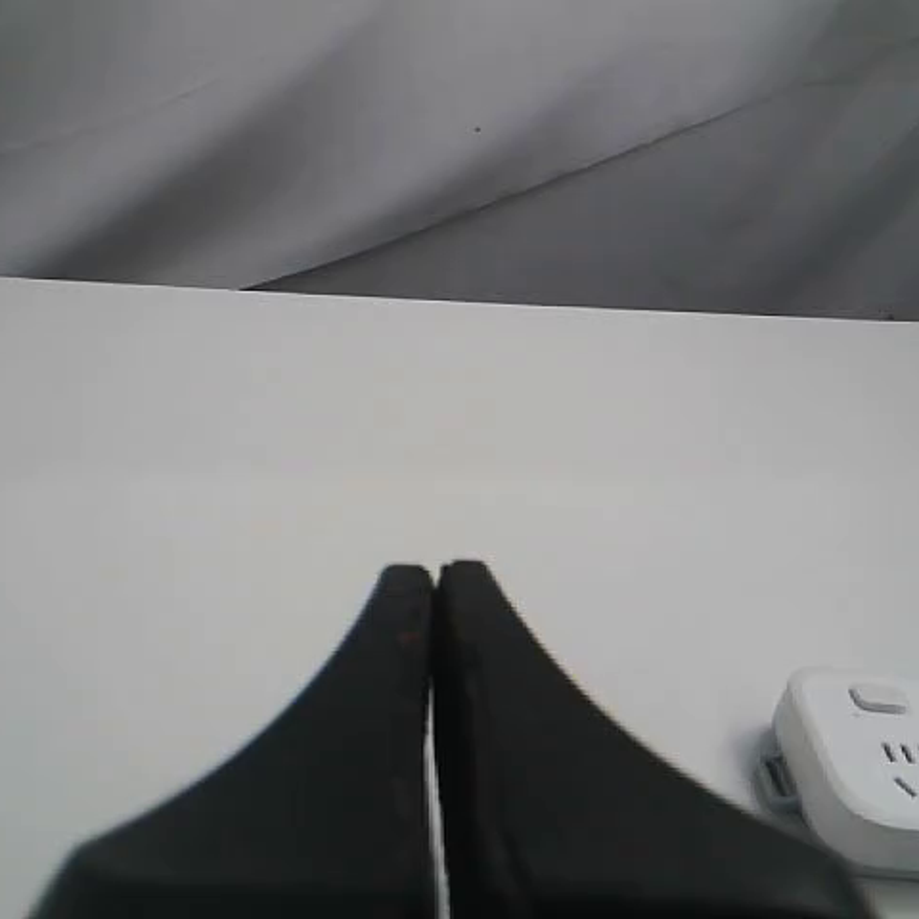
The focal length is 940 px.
Query: Gripper needs to go left or right to reach the power strip at <914, 768>? Format: JSON
Result: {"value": "right"}
Query: Tool tip moves 3 inches along its heading. Still short of the power strip at <914, 768> afterwards? Format: JSON
Result: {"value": true}
